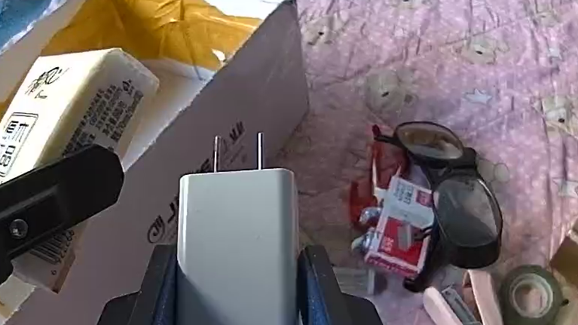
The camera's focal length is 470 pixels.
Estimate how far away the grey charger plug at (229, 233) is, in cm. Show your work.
Physical size ≈ 3.0 cm
Endpoints: (178, 233), (298, 235)
Size in pixels = √((298 − 178)² + (235 − 233)²) = 120 px
Depth = focal length × physical size / size in pixels = 470 × 3.0 / 120 = 11.8 cm
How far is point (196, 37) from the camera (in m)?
0.45
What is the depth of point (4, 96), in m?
0.40
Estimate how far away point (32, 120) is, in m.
0.14
